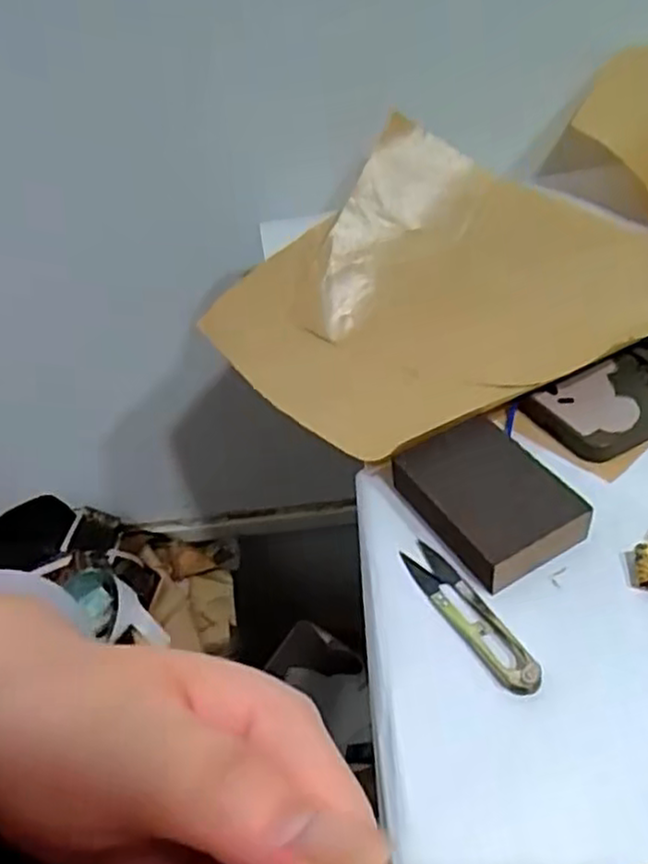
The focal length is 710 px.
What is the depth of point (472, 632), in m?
0.357
